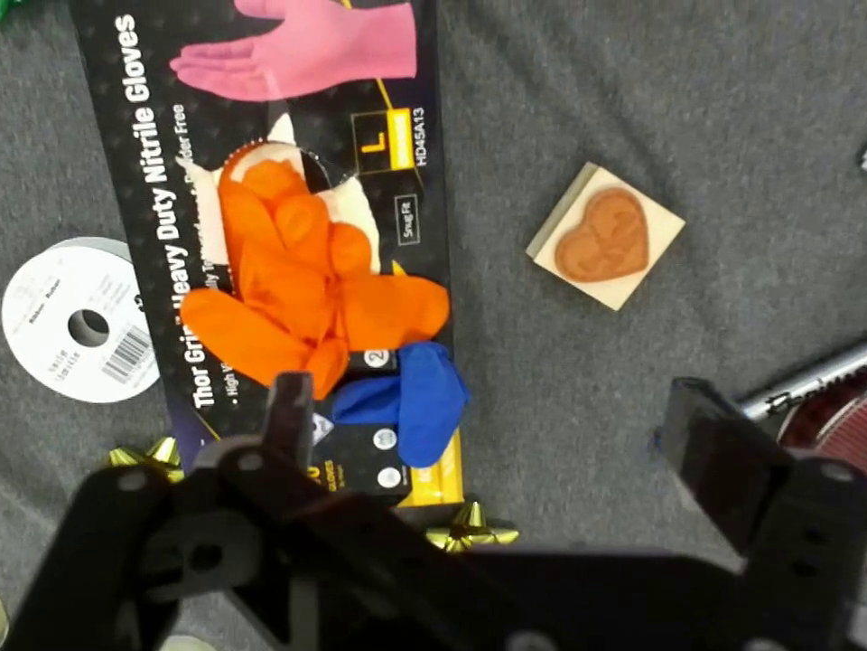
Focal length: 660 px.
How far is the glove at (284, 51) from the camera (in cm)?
23.7
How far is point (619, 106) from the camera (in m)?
0.298
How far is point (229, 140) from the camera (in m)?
0.248
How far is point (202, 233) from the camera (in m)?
0.259
